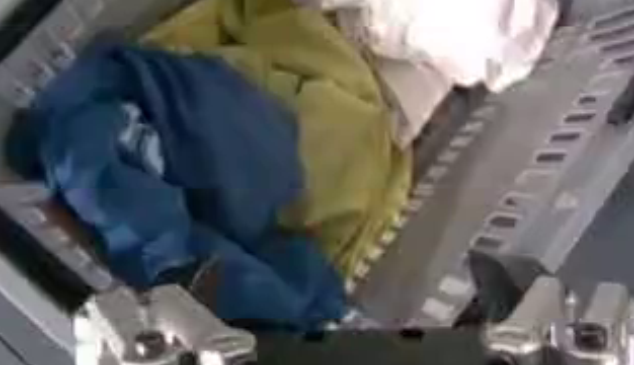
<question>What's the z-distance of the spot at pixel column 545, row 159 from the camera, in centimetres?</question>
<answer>47.0</answer>
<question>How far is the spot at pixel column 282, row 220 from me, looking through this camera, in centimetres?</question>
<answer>53.0</answer>
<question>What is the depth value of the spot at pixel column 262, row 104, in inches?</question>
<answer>18.9</answer>
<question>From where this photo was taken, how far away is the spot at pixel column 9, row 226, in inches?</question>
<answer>14.9</answer>
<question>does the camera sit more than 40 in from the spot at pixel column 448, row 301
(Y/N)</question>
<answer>N</answer>
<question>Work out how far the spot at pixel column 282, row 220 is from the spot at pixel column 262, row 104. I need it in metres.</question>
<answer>0.100</answer>
